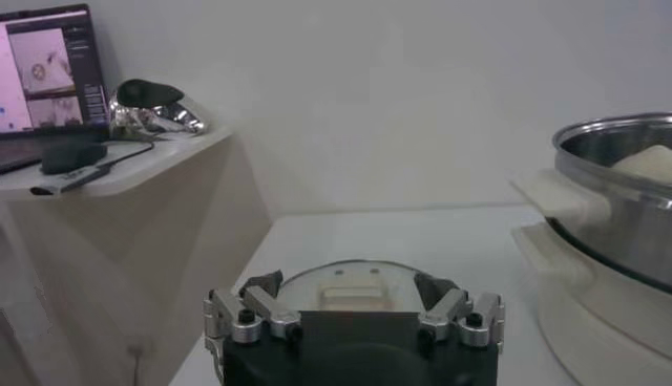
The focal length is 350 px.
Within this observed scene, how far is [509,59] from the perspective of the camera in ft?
1.96

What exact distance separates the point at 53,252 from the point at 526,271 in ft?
3.69

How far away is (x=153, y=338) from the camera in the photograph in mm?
980

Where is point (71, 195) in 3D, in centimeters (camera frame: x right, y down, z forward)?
(-31.6, 0.1, 40.6)

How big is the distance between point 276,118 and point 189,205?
302 millimetres

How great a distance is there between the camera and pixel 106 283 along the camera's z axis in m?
0.93

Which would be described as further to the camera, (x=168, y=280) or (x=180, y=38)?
(x=168, y=280)

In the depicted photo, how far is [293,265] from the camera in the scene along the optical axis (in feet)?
1.87

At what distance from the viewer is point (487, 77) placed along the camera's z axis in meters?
0.61

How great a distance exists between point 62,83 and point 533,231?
887mm

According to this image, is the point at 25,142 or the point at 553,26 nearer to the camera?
the point at 553,26

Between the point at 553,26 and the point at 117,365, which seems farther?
the point at 117,365

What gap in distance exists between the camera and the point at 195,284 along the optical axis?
2.900 ft

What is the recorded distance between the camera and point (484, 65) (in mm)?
608

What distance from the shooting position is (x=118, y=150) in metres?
0.59

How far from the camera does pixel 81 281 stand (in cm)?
94.2

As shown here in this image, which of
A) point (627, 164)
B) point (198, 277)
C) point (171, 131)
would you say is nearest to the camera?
point (627, 164)

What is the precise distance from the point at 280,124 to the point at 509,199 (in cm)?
48.3

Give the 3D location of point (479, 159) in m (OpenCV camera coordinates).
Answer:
(0.274, -0.067, 0.667)

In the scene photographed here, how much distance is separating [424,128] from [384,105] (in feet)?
0.29

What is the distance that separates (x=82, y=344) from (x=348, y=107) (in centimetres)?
107.3

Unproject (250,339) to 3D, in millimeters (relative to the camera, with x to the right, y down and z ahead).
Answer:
(-39, 64, 152)

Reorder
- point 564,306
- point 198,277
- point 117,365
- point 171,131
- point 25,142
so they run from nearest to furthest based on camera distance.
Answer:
point 564,306 < point 171,131 < point 25,142 < point 198,277 < point 117,365
